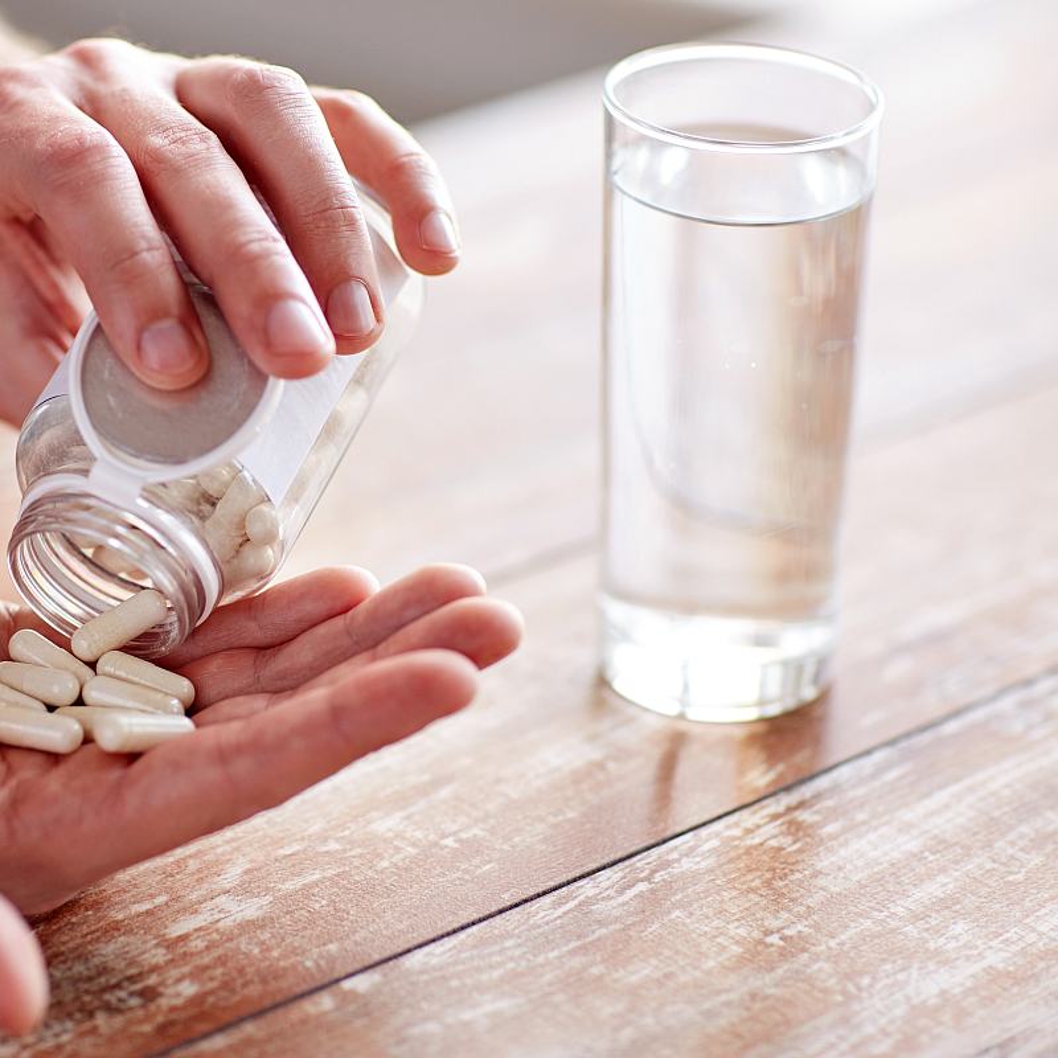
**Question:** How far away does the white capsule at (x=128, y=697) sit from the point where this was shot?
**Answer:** 21.4 inches.

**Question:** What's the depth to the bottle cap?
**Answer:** 20.9 inches.

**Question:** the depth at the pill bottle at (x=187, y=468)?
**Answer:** 20.6 inches.

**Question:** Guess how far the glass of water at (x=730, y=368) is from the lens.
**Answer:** 21.9 inches.

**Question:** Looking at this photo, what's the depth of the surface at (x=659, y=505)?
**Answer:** 22.5 inches.

